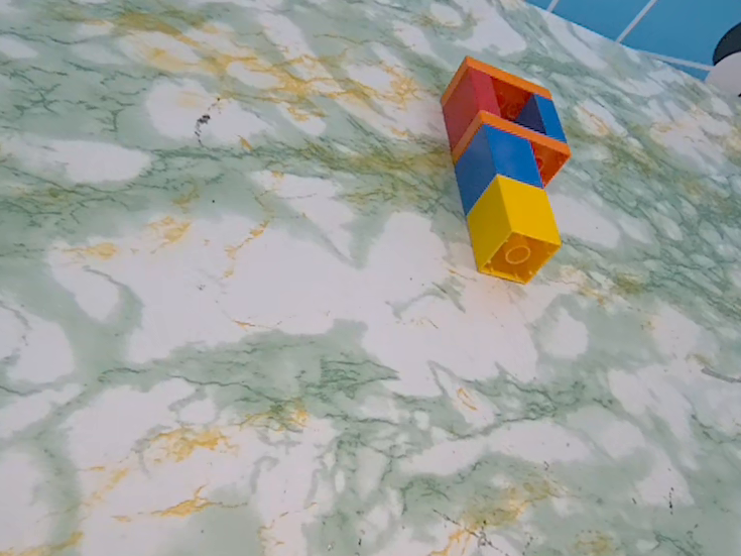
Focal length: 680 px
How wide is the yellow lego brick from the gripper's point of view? Something like 43 mm.
